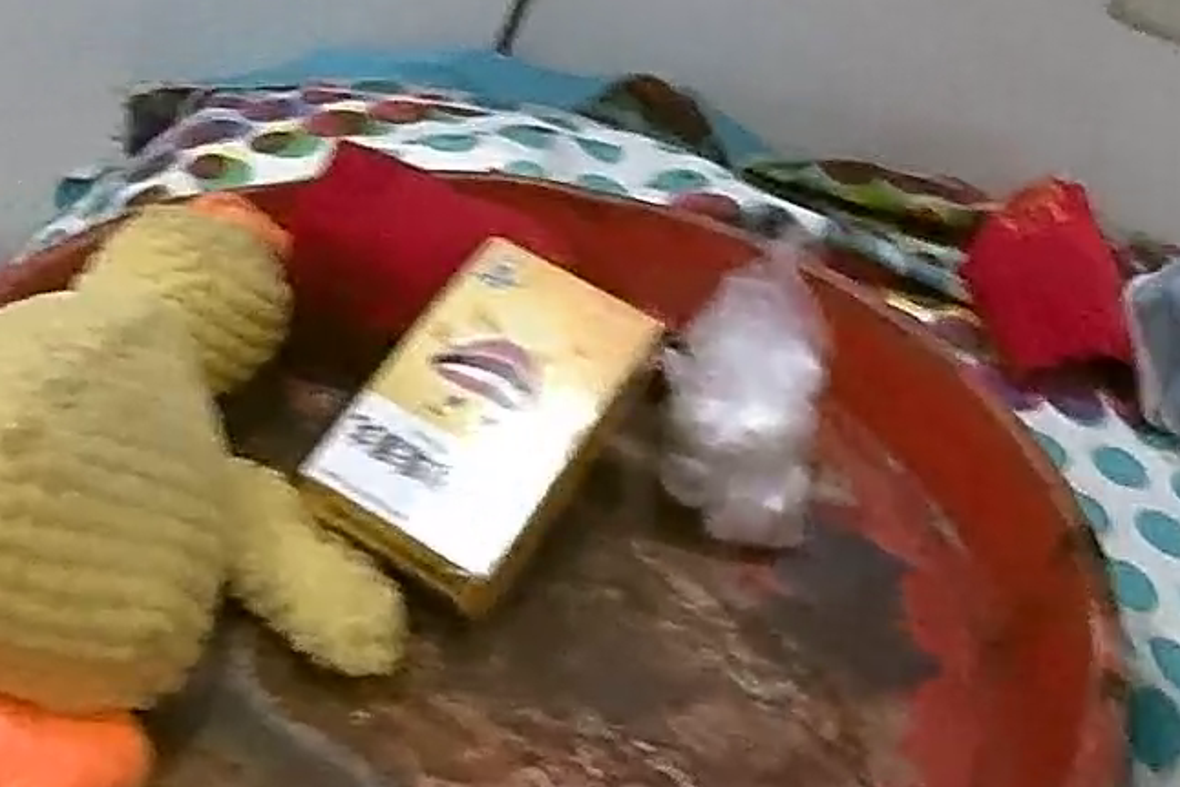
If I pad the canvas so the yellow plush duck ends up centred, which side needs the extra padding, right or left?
left
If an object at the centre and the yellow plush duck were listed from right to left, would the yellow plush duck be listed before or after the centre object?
after
